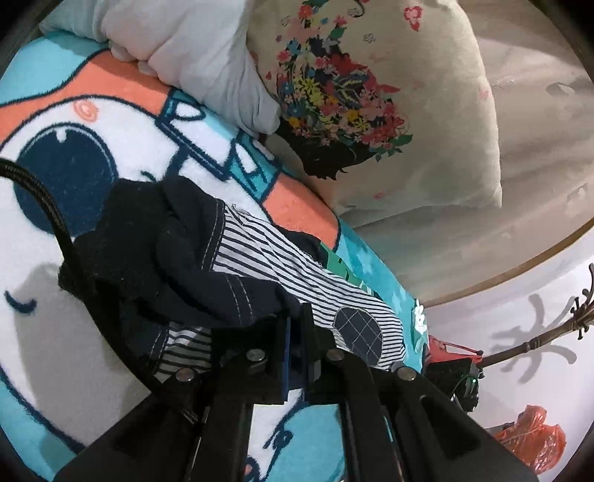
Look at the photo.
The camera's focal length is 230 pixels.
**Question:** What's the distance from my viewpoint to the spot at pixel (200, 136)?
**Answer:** 19.8 centimetres

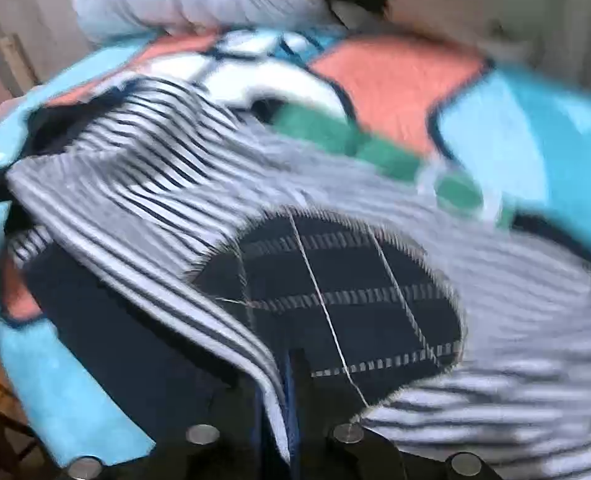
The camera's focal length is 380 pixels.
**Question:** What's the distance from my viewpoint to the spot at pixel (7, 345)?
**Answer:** 15.8 centimetres

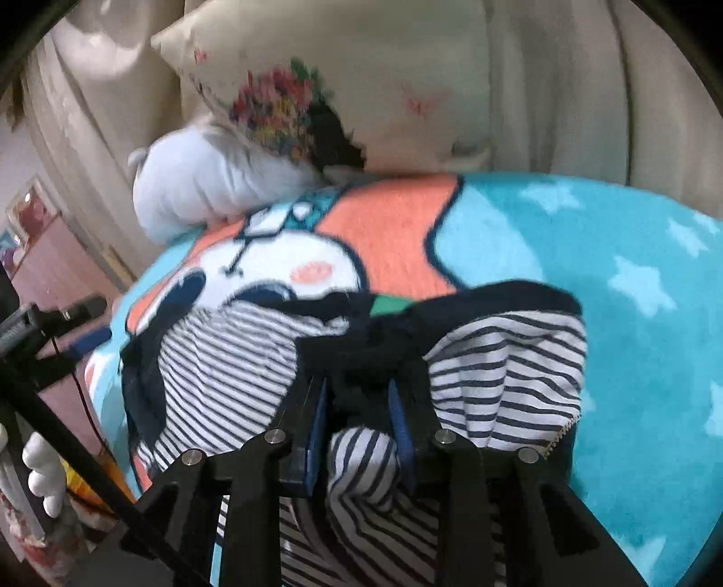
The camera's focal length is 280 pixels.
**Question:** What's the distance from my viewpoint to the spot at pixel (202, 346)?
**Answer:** 16.5 centimetres

